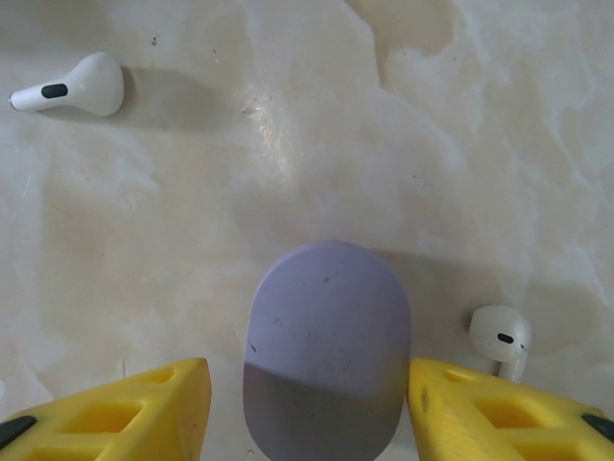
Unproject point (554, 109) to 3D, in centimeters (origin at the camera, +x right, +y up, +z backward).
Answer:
(7.2, 3.7, -10.9)

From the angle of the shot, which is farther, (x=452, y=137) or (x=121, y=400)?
(x=452, y=137)

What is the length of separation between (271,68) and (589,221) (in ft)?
0.343

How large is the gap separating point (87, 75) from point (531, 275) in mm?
137

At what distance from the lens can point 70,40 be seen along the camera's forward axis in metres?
0.108

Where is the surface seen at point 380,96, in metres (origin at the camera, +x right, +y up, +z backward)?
(0.021, 0.040, -0.109)

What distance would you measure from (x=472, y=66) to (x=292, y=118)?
5.4cm

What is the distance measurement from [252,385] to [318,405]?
0.014 metres

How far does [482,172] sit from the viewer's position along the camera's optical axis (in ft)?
0.364

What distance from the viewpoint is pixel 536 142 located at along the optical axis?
4.33 inches

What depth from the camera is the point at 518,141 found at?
4.33 inches

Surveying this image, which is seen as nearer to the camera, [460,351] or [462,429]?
[462,429]

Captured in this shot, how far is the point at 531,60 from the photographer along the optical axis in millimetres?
108

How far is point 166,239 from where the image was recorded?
0.371 ft

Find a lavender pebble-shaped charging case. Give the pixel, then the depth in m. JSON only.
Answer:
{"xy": [327, 336], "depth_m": 0.075}

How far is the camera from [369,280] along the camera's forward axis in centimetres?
7.6

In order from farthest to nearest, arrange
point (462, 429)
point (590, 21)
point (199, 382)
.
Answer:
point (590, 21) → point (199, 382) → point (462, 429)

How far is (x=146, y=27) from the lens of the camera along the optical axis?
0.108 m
